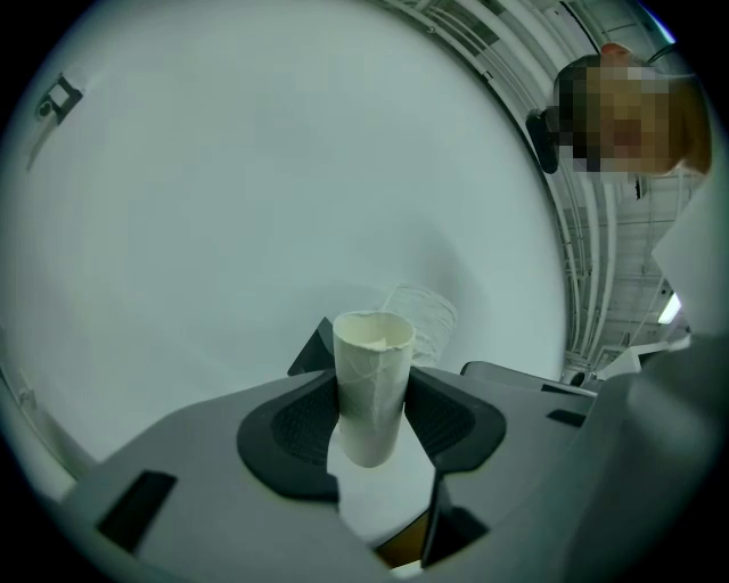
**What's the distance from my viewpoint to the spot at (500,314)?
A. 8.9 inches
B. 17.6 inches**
B

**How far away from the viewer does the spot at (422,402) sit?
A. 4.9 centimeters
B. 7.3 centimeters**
B

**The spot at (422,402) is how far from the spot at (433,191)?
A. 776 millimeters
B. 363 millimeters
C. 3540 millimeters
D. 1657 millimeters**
B

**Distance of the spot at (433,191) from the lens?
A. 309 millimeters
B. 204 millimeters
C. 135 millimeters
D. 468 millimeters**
A

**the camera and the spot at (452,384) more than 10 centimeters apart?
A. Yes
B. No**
B

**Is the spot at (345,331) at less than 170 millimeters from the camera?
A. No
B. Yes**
B

